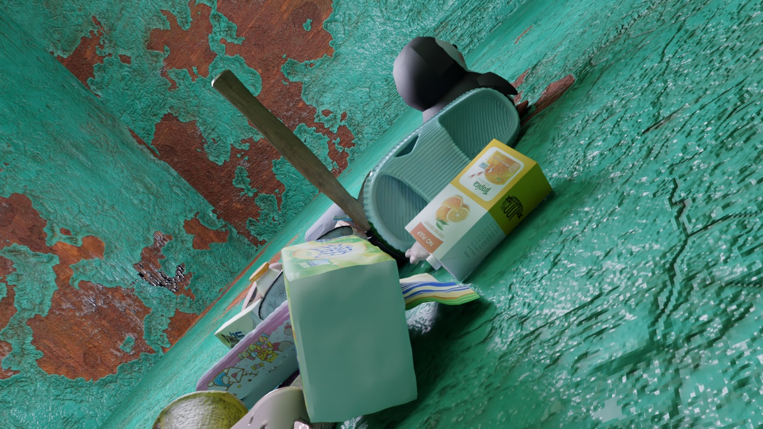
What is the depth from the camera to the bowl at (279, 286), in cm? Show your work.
Edge pixels: (259, 316), (349, 226)
Real span across the view: about 15.8 cm
Span in the image = sqrt((349 - 259)^2 + (316 - 226)^2) = 127 px
Focal length: about 550 px
Distance from the camera = focal length * real span / span in the image = 550 * 15.8 / 127 = 68.4 cm
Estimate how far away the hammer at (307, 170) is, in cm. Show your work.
Edge pixels: (219, 75), (406, 261)
Real span across the view: about 31.4 cm
Span in the image = sqrt((406 - 219)^2 + (261 - 75)^2) = 264 px
Distance from the camera = focal length * real span / span in the image = 550 * 31.4 / 264 = 65.4 cm
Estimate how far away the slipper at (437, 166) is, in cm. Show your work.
Edge pixels: (503, 94), (373, 226)
Real span across the view: about 21.9 cm
Span in the image = sqrt((503 - 373)^2 + (226 - 94)^2) = 185 px
Distance from the camera = focal length * real span / span in the image = 550 * 21.9 / 185 = 65.1 cm
